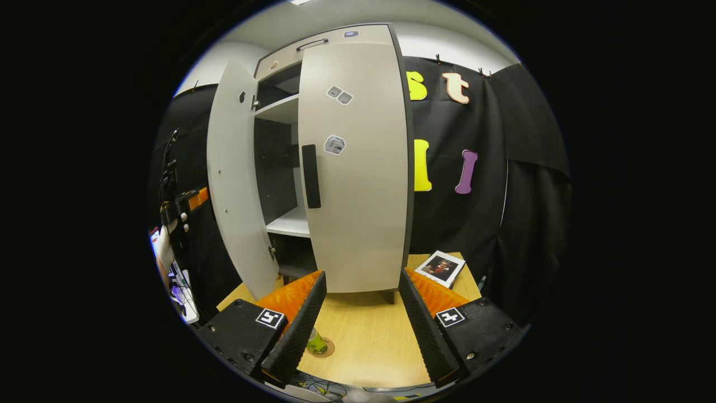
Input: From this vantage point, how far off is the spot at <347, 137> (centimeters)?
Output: I'd estimate 34.7 cm.
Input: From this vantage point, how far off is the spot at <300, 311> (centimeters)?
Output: I'd estimate 8.3 cm.
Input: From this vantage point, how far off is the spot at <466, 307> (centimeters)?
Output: I'd estimate 6.6 cm.
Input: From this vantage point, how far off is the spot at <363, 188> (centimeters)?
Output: I'd estimate 39.2 cm.
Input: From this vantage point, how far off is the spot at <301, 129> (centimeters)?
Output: I'd estimate 33.8 cm.
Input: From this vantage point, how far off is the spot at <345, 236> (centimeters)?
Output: I'd estimate 44.4 cm.
